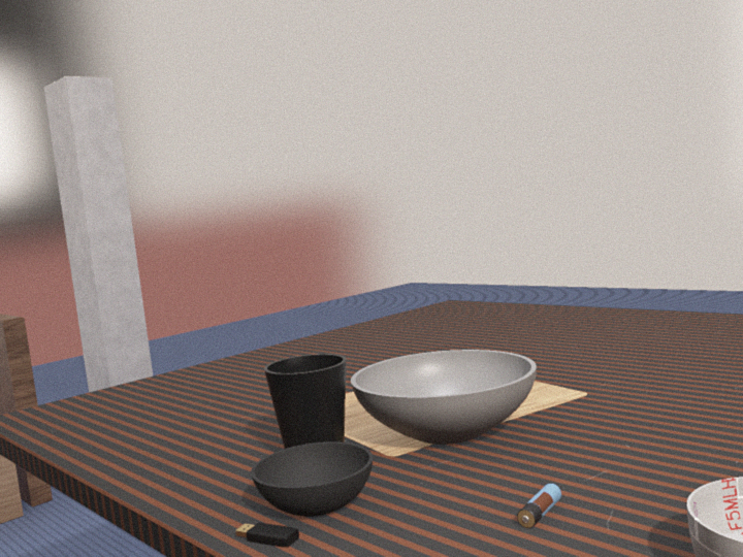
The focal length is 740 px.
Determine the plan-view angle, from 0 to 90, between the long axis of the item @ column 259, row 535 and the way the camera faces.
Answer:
61°
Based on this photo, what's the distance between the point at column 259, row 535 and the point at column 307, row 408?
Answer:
15.4 centimeters
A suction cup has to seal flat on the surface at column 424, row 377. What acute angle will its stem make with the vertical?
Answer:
56°
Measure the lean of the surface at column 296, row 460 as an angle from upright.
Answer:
22°
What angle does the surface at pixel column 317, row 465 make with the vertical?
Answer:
32°
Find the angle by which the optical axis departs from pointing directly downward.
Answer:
84°
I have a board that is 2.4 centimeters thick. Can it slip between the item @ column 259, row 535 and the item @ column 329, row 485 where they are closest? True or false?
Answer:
false
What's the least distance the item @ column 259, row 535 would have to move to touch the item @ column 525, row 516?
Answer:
16.0 centimeters
